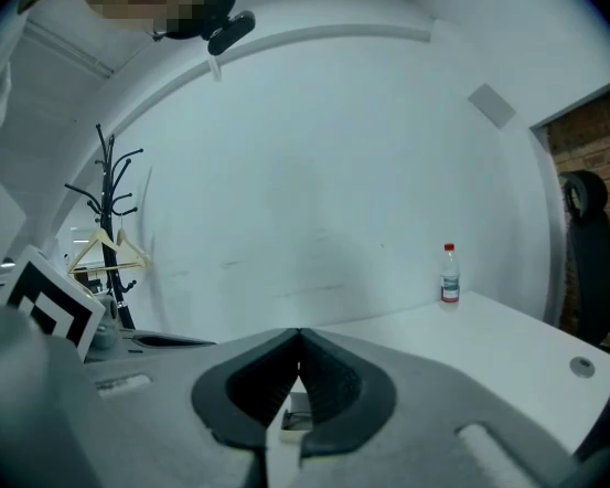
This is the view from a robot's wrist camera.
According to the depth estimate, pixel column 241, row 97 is 601 mm from the camera.
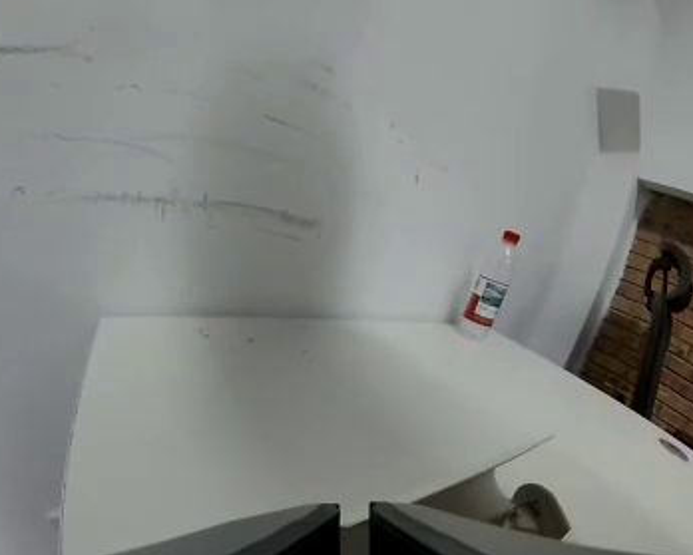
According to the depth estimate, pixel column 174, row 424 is 186 mm from the camera.
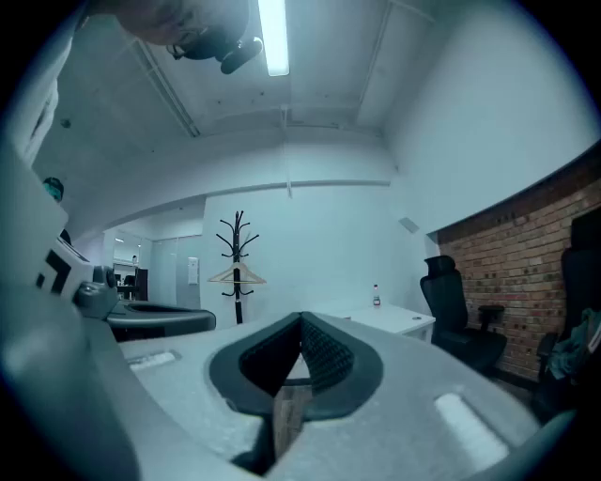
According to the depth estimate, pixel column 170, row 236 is 3519 mm from the camera.
